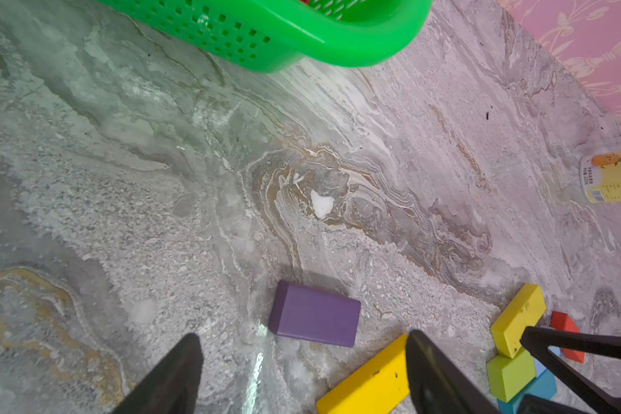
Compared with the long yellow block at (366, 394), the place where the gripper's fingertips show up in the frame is higher.
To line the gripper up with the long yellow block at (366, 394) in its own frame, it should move 4.3 centimeters right and 11.7 centimeters down.
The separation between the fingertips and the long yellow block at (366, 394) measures 13.4 centimeters.
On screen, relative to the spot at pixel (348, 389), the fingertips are higher.
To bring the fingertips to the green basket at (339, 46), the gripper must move 1.3 centimeters right, 8.5 centimeters up and 5.5 centimeters forward.
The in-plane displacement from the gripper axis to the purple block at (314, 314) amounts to 0.7 centimeters right and 6.1 centimeters down.
